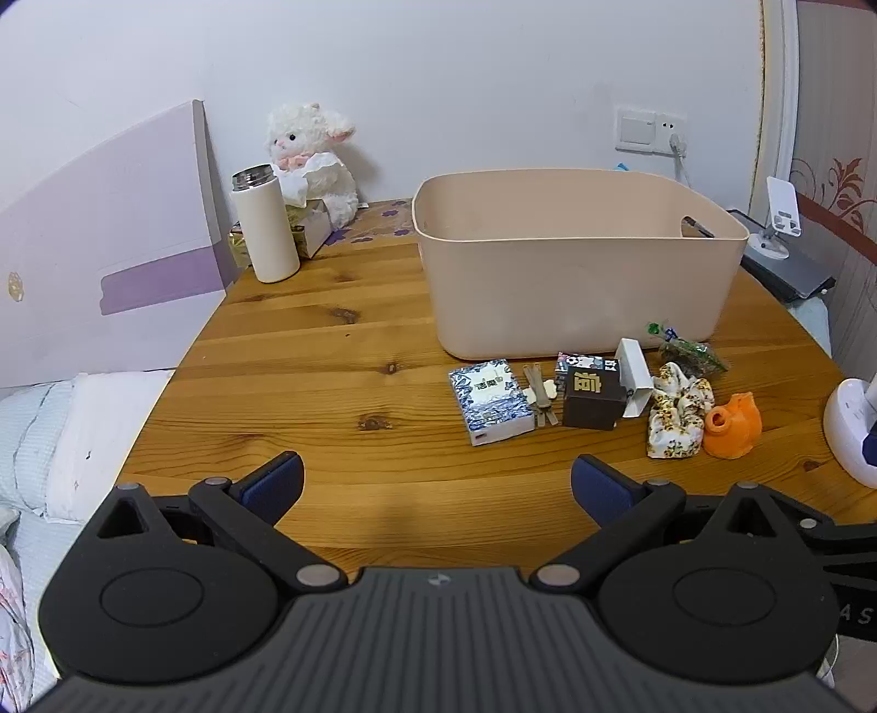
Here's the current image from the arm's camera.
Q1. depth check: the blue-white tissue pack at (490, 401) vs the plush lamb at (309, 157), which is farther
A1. the plush lamb

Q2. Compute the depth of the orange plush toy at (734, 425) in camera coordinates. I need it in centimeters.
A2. 24.5 centimeters

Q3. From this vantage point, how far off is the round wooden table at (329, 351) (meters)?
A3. 0.397 meters

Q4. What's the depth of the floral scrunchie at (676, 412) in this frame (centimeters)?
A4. 27.1 centimeters

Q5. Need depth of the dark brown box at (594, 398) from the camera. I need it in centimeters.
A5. 27.6 centimeters

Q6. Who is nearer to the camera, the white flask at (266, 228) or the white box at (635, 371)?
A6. the white box

